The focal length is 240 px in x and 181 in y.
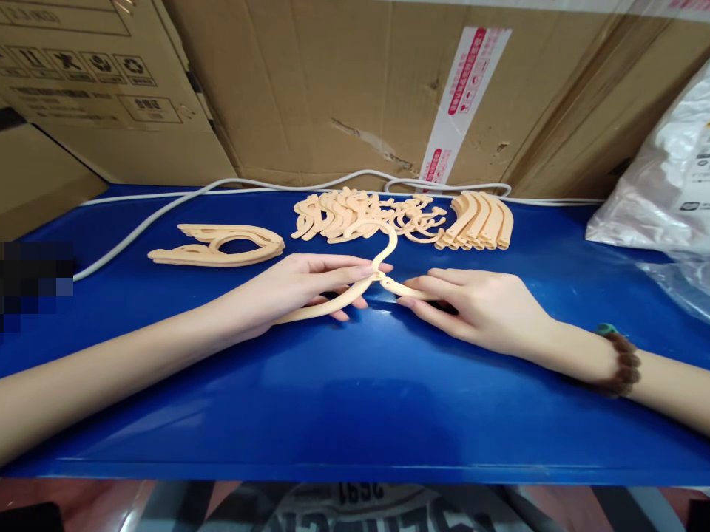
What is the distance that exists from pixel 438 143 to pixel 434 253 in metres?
0.199

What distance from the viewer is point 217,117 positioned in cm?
30.3

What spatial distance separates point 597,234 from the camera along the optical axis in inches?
12.21

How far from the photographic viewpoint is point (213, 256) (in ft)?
0.866

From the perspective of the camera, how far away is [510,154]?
32.1 centimetres

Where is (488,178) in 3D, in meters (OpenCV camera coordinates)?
(0.209, -0.180, 0.359)

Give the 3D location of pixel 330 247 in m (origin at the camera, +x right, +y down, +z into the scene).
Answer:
(-0.029, -0.030, 0.291)

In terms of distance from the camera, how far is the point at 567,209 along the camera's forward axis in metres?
0.354

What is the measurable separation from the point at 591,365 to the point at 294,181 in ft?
1.429

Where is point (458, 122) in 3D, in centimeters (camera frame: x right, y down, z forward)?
(12.9, -23.7, 28.8)

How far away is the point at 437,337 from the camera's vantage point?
0.669 ft

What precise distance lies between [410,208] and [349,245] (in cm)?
11.4

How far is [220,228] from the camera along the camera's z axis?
0.969ft

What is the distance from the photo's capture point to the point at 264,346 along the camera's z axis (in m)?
0.203

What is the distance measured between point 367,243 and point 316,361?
0.179 metres

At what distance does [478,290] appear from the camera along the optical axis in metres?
0.173
